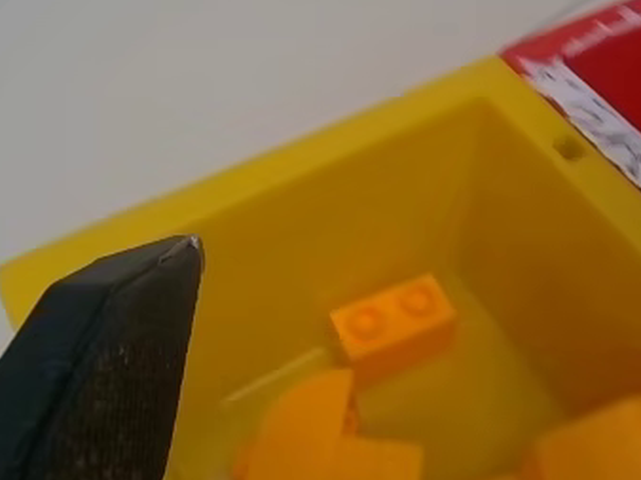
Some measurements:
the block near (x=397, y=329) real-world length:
0.030 meters
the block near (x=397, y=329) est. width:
0.021 meters
